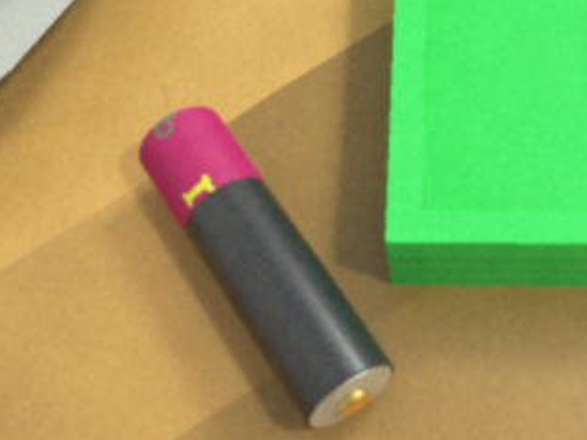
Query: What's the camera depth reading for the spot at x=226, y=254, in mm?
Result: 133
Query: I'd like to know the distance between the spot at x=494, y=398 and the battery at x=265, y=267. (in mm)
Result: 36
Query: Estimate how far from the lens the spot at x=302, y=17 is. (in mm)
Result: 167
